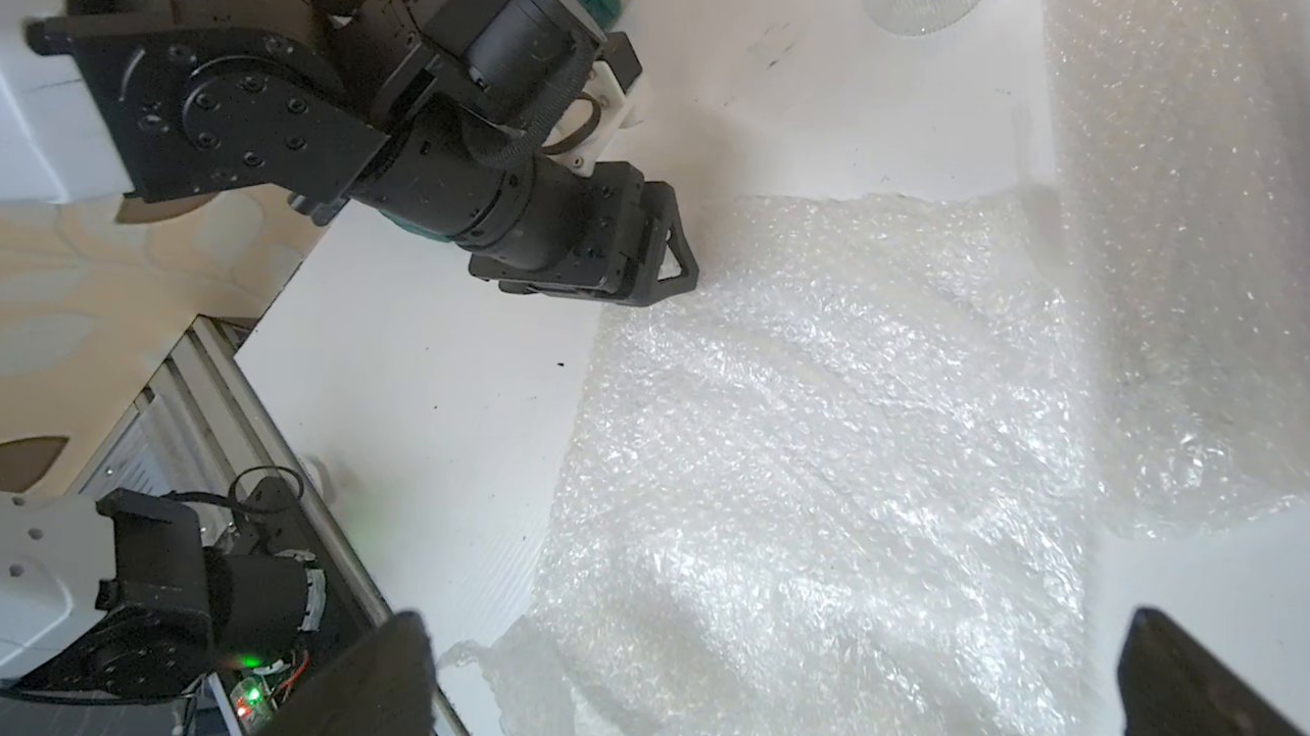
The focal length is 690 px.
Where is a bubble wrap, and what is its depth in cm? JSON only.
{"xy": [798, 630], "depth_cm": 34.6}
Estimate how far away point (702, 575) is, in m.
0.373
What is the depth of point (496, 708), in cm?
39.2
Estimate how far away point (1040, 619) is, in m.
0.310
